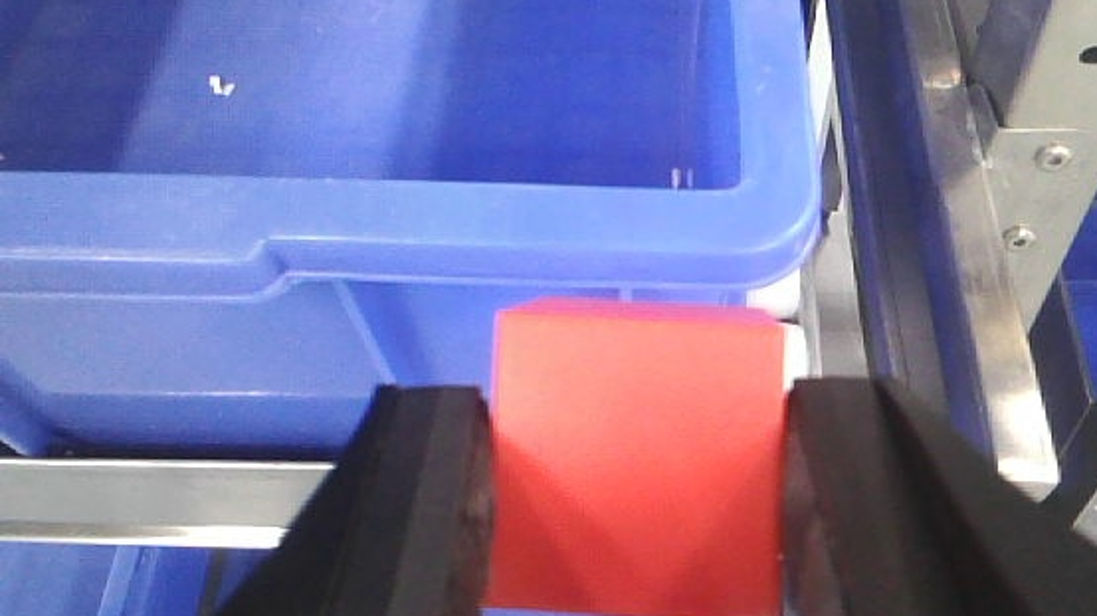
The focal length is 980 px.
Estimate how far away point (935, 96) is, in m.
0.421
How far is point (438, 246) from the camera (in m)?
0.205
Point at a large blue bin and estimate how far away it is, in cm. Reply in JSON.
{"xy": [398, 38], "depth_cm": 47.2}
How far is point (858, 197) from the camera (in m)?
0.451
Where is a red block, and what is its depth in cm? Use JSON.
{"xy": [636, 412], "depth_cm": 10.6}
